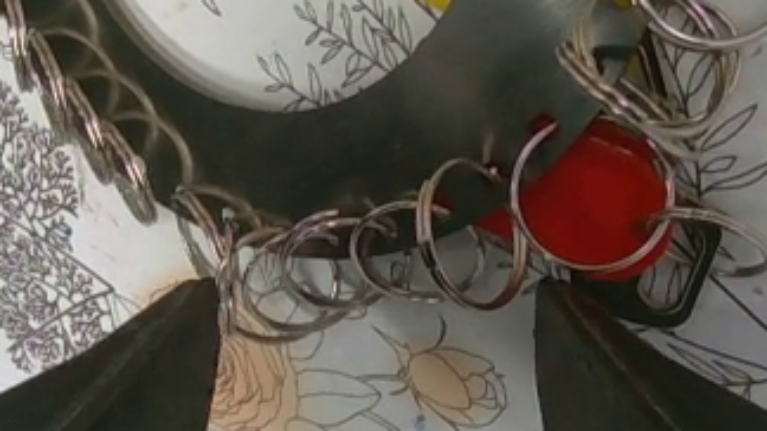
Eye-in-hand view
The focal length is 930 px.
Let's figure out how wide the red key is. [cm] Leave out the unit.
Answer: 2.1
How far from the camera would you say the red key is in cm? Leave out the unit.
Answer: 13.6
